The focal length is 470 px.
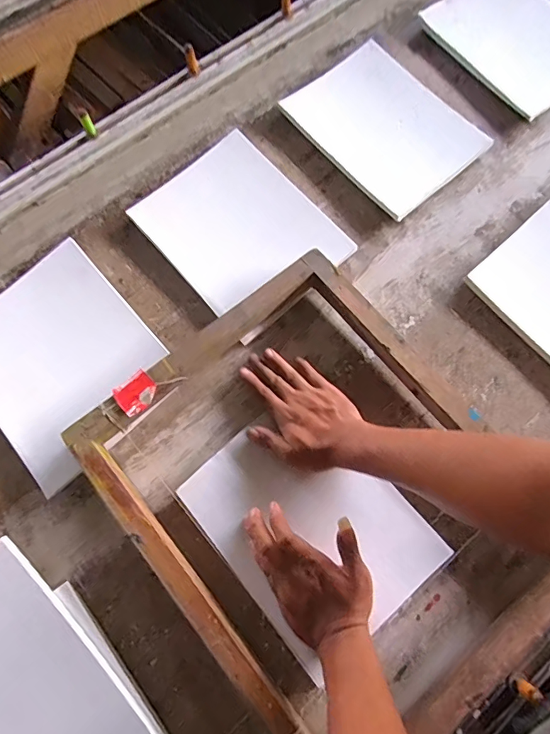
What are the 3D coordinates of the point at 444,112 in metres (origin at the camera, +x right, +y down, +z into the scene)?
(0.264, -0.395, 0.723)

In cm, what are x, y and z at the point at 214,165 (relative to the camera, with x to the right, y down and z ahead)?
(-8.9, -29.9, 68.9)

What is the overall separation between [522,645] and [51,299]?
2.283 feet

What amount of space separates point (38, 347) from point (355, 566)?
483mm

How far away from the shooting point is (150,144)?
0.724 m

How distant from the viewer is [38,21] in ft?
2.777

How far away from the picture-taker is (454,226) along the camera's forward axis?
0.679 metres

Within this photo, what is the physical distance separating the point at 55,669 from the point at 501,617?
0.486 metres

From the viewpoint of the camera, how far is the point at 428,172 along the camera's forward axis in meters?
0.693

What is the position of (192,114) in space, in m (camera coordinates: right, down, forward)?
(-0.131, -0.403, 0.742)

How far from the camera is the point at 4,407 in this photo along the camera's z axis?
0.590 m

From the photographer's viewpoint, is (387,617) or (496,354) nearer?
(387,617)

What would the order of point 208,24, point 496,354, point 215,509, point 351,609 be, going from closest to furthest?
point 351,609
point 215,509
point 496,354
point 208,24

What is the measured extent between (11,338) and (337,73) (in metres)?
0.631

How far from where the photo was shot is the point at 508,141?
712 millimetres

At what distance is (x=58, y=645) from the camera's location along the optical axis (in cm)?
50.7

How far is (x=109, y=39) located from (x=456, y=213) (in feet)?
3.519

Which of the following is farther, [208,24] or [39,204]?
[208,24]

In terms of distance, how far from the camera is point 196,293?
648mm

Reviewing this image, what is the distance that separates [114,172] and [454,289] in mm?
530

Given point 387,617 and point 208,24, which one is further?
point 208,24

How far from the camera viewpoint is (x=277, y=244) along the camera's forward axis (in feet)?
2.214

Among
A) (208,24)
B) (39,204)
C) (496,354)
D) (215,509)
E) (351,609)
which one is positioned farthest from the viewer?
(208,24)
